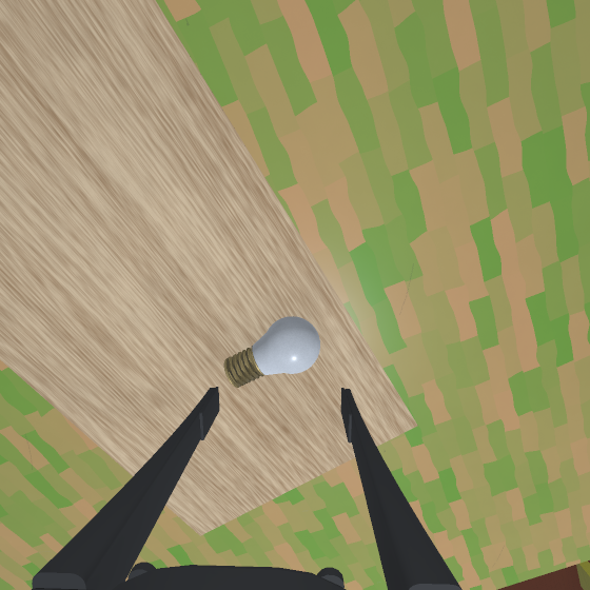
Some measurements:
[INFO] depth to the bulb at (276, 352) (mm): 209
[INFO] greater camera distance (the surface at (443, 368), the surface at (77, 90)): surface at (443, 368)
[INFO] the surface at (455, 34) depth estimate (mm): 187
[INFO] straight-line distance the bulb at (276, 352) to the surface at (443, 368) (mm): 163
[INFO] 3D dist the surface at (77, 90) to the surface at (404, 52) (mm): 213
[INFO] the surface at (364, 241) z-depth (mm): 227
